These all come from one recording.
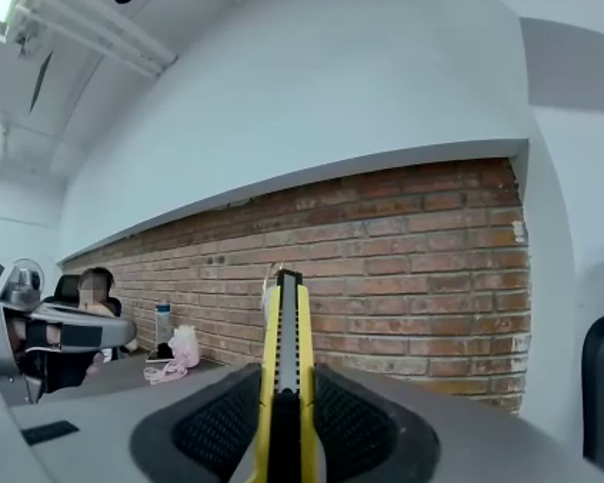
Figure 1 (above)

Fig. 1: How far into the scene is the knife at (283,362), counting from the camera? approximately 4.2 inches
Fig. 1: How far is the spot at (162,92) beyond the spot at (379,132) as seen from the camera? approximately 26.6 inches
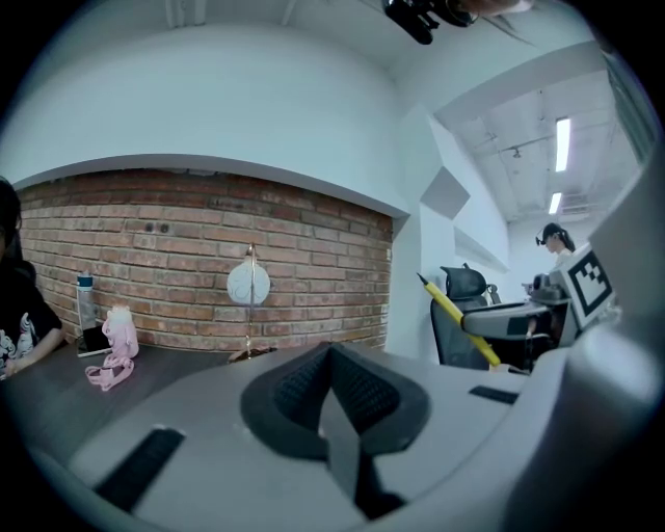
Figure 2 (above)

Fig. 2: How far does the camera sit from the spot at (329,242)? approximately 27.5 inches
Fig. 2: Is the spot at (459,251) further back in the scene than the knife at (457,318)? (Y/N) Y
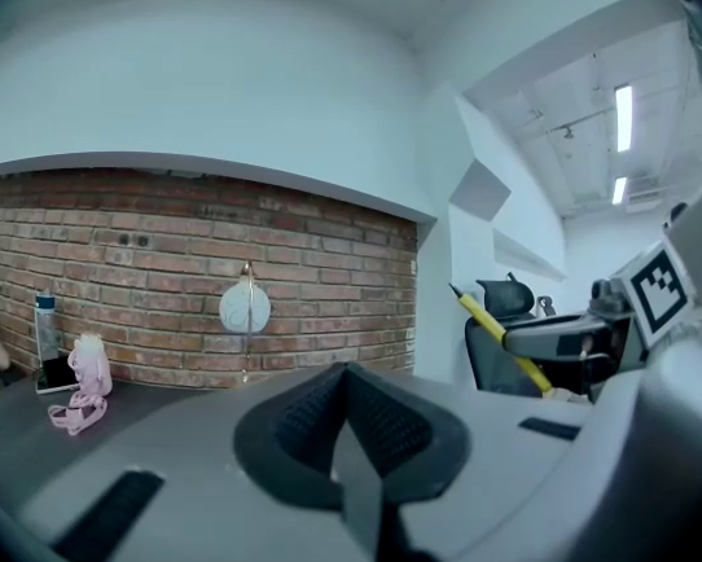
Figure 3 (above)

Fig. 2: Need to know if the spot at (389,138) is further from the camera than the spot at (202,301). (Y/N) Y
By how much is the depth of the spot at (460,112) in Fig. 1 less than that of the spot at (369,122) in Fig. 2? 8.6 inches
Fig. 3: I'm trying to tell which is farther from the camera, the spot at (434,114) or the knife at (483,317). the spot at (434,114)
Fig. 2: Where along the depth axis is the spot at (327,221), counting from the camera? approximately 27.4 inches
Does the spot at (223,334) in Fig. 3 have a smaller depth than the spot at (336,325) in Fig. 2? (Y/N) Y
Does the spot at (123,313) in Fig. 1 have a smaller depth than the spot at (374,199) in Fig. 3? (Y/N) N
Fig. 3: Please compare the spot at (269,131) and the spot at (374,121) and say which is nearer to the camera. the spot at (269,131)
